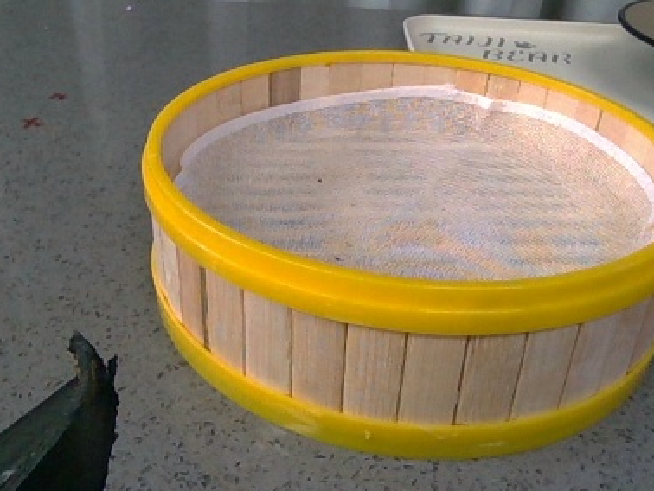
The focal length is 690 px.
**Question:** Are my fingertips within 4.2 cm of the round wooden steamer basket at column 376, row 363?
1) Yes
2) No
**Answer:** 2

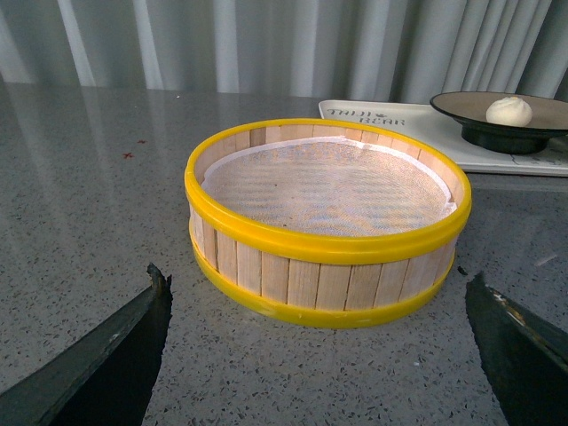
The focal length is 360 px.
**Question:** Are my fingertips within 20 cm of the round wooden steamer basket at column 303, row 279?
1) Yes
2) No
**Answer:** 1

